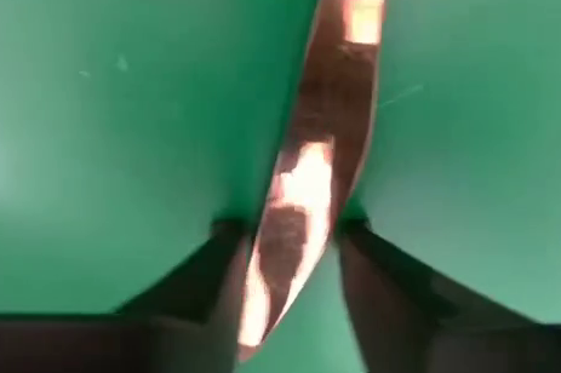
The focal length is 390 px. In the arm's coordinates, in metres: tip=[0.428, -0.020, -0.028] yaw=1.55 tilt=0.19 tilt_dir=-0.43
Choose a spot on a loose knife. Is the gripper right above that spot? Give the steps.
Loose knife: pixel (316, 164)
Going straight down, the gripper lands at: (295, 231)
Error right in the image ≈ 0.004 m
Error up in the image ≈ 0.024 m
Image right, in the arm's axes = (cos(yaw), sin(yaw)) = (cos(1.55), sin(1.55)) = (0.021, 1.000)
Image up, in the arm's axes = (-sin(yaw), cos(yaw)) = (-1.000, 0.021)
Move = error right × image right + error up × image up = 0.004 × (0.021, 1.000) + 0.024 × (-1.000, 0.021) = (-0.024, 0.005) m
New position = tip + move = (0.428, -0.020) + (-0.024, 0.005) = (0.404, -0.015) m
Length of the move = √((-0.024)² + 0.005²) = 0.025 m
Lined up (within 0.02 m)? 0.025 ≥ 0.02, so no
